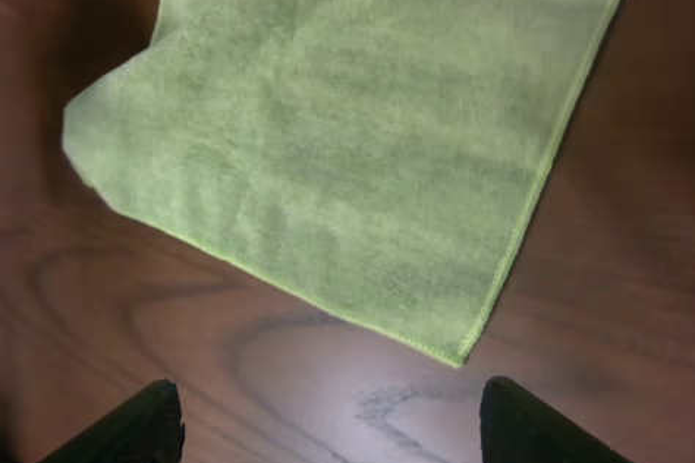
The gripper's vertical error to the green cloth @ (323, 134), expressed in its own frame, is 0.7 in up.
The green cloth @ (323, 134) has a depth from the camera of 10.1 in.
